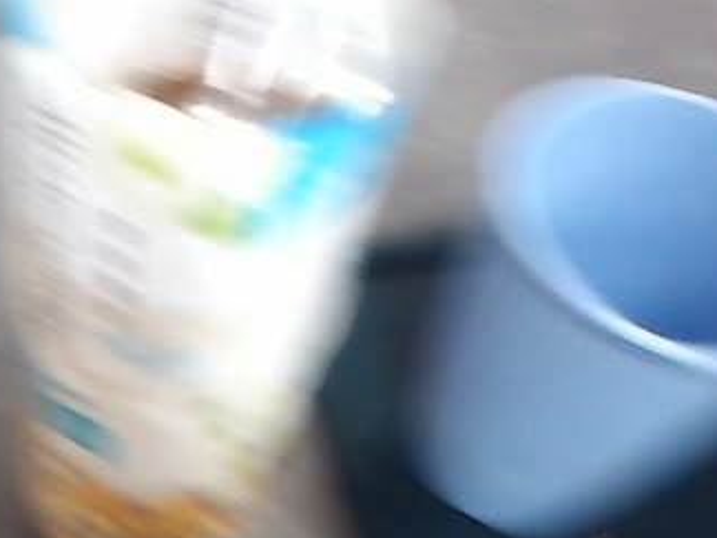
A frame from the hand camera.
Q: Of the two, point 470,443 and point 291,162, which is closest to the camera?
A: Point 291,162.
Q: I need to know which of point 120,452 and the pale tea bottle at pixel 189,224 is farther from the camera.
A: Point 120,452.
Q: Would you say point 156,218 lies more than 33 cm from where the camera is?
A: No.
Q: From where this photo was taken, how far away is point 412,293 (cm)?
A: 34.2 cm.
